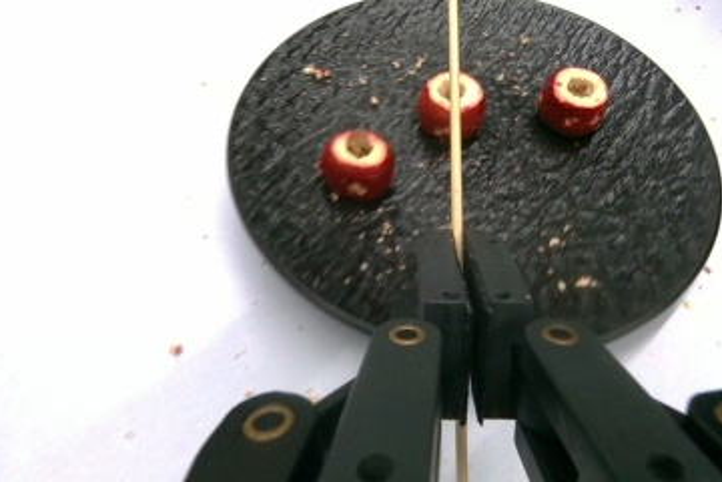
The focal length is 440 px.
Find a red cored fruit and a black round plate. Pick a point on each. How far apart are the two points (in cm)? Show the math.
Red cored fruit: at (574, 95), depth ≈ 20.1 cm
Black round plate: at (598, 205), depth ≈ 18.3 cm
Difference in the image plane ≈ 5.3 cm
Depth difference = 20.1 - 18.3 = 1.8 cm
Distance = √(difference in the image plane² + depth difference²) = √(5.3² + 1.8²) = 5.6 cm
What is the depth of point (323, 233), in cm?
16.3
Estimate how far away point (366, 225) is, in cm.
17.1
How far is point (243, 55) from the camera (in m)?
0.240
